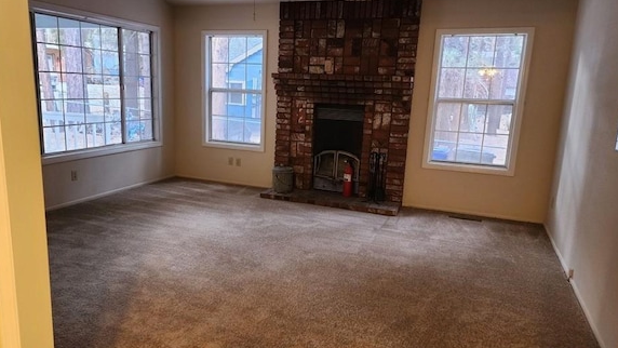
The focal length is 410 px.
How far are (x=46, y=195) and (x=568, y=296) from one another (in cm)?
471

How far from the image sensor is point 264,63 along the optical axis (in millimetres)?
5348

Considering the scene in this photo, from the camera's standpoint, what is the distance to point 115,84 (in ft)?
16.2

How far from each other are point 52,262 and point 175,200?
1885mm

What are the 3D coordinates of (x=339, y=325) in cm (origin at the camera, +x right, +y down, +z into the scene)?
(18, 87, 238)

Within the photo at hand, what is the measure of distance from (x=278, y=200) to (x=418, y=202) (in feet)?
5.54

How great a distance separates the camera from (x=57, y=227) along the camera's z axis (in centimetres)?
372

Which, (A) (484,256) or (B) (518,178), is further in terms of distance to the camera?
(B) (518,178)

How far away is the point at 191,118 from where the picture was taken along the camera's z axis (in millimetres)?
5855

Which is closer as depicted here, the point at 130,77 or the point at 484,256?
the point at 484,256

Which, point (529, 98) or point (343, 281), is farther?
point (529, 98)

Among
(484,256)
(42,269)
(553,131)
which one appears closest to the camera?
(42,269)

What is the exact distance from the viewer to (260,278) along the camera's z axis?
2.92 m

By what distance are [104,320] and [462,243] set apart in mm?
2984

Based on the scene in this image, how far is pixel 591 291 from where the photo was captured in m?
2.60

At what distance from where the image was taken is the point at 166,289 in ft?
8.83

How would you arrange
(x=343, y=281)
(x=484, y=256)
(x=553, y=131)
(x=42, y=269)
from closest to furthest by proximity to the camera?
(x=42, y=269) → (x=343, y=281) → (x=484, y=256) → (x=553, y=131)

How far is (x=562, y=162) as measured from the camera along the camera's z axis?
398cm

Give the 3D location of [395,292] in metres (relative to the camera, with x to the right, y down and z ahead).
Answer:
(0.59, 0.80, 2.81)

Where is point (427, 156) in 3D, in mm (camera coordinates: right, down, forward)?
(1376, -208, 4854)

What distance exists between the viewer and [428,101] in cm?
474

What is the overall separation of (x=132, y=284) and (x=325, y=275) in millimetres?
1336

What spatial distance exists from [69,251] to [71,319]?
42.9 inches
